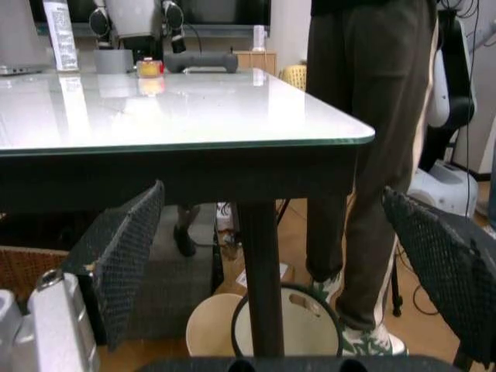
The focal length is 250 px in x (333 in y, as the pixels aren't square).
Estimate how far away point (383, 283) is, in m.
0.83
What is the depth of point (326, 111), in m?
0.29
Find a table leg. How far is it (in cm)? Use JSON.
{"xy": [257, 216], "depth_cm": 30.1}
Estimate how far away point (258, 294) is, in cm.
32.7
